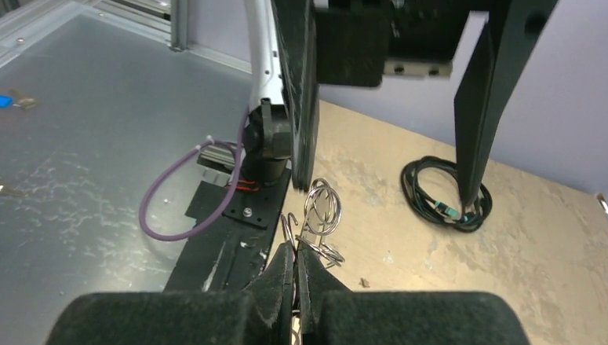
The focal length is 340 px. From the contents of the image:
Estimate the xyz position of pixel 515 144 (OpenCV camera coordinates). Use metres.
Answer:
(0.474, -0.063, 0.765)

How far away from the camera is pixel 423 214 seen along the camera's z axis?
0.593 meters

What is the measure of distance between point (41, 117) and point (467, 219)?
71.0 centimetres

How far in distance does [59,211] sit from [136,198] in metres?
0.091

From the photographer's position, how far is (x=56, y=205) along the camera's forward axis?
43.3cm

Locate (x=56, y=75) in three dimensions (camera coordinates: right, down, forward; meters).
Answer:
(-0.421, -0.164, 0.574)

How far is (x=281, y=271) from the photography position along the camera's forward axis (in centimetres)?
9.6

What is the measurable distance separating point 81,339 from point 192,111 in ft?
2.025

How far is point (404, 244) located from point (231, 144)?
33.2cm

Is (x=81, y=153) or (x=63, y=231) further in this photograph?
(x=81, y=153)

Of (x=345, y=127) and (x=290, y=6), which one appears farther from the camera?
(x=345, y=127)

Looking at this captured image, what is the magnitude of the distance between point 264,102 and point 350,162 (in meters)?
0.258

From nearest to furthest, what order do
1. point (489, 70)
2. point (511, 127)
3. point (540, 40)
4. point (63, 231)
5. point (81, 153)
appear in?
point (489, 70), point (63, 231), point (81, 153), point (540, 40), point (511, 127)

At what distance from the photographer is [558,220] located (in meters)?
0.703

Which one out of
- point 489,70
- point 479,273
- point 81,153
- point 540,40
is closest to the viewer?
point 489,70

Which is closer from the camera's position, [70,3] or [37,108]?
[37,108]

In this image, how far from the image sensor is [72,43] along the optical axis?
636 mm

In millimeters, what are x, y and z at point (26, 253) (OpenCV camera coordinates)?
(-324, 94, 389)

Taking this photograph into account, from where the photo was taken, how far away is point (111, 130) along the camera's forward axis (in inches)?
21.01

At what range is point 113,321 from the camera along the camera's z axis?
0.103 feet

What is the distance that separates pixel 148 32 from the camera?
715 millimetres

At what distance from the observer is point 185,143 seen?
21.96 inches

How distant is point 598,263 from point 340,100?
0.601 metres
